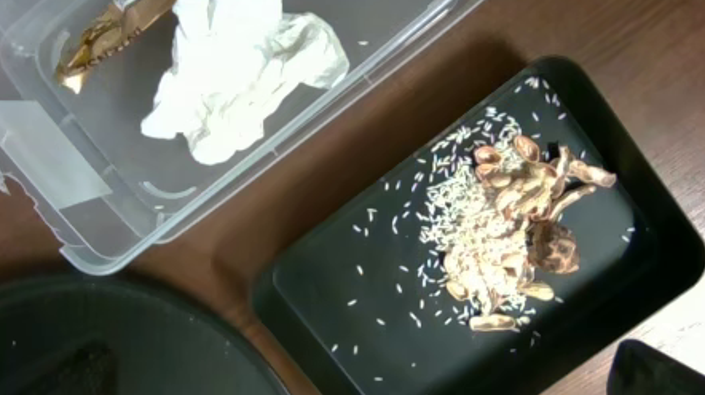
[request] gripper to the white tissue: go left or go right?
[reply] left
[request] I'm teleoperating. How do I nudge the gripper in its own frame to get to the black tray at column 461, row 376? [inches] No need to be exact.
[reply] 3 right, 9 down, 9 forward
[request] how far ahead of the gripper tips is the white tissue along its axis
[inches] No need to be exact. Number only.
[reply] 10
